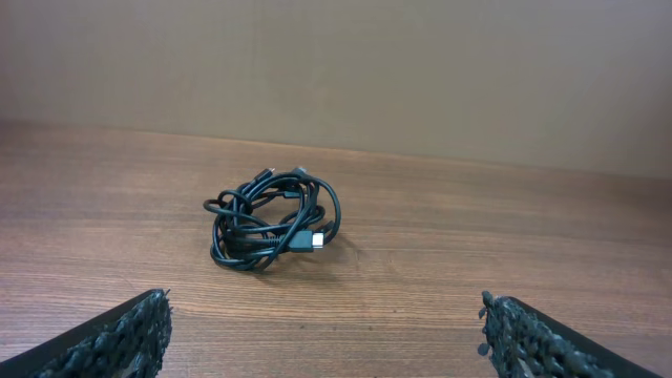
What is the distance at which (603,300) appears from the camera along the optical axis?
0.36m

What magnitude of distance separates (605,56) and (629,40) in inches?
1.57

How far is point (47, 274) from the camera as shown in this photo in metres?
0.30

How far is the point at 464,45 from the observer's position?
55.6cm

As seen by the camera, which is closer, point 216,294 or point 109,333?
point 109,333

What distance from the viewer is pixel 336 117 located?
60.2 cm

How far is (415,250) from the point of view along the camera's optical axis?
39.7cm

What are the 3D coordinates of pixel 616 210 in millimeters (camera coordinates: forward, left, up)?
(557, -464, -34)

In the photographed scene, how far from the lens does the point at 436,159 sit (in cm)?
64.2

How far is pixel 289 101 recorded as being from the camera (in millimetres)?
582

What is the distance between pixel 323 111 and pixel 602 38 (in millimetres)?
482

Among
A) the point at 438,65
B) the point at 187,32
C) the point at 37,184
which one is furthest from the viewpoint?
the point at 438,65

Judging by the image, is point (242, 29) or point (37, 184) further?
point (242, 29)

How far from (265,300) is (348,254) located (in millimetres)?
108

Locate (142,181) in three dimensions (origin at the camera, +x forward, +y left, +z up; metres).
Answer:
(0.449, 0.258, 0.012)

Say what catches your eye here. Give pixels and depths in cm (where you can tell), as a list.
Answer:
- cables (275, 225)
- plain beige wall (336, 72): 56.4 cm

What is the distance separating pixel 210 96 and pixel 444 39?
39.7cm

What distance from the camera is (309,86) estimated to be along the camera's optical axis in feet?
1.88
